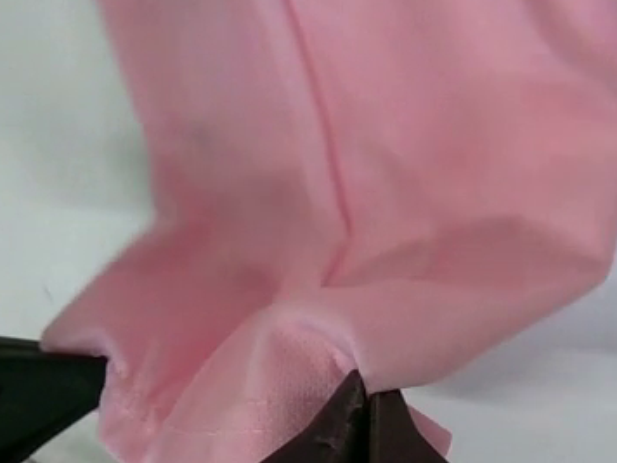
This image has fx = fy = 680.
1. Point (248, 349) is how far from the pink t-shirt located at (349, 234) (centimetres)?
7.1
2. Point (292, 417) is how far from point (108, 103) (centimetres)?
18.9
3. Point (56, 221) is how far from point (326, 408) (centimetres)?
29.5
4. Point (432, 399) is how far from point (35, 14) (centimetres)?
23.0
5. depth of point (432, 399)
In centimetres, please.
23.9
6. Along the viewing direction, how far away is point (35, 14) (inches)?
12.2
